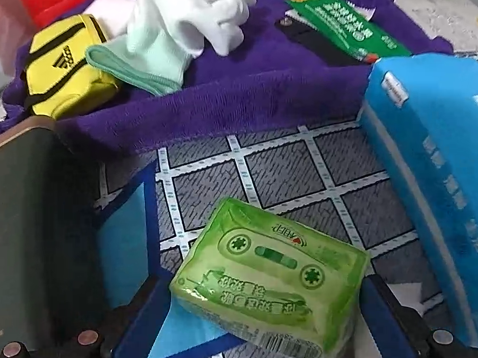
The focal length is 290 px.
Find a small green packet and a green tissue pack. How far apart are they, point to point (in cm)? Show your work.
Small green packet: at (346, 23), depth ≈ 21.4 cm
Green tissue pack: at (270, 279), depth ≈ 10.7 cm
Difference in the image plane ≈ 19.7 cm
Depth difference = 21.4 - 10.7 = 10.7 cm
Straight-line distance = √(difference in the image plane² + depth difference²) = √(19.7² + 10.7²) = 22.4 cm
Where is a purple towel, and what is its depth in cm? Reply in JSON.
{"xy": [223, 109], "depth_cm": 15.2}
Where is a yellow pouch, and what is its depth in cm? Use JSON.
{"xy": [66, 66], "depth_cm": 16.0}
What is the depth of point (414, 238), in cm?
14.6
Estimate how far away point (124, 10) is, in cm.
18.8
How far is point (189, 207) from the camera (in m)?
0.15
